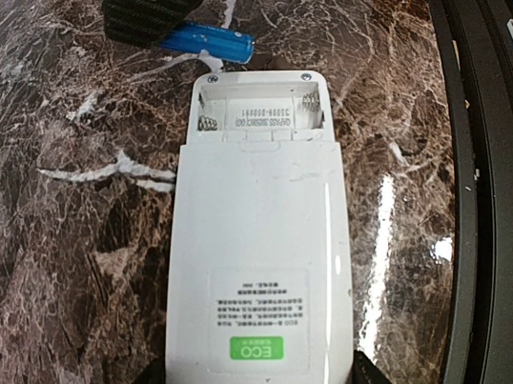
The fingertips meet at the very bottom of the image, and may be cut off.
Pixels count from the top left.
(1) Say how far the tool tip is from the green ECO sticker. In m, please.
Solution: Distance is 0.016 m.
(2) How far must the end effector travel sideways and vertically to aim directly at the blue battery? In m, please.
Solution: Go 0.010 m left and 0.092 m up.
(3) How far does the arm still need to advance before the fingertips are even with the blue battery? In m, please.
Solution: About 0.038 m, forward only.
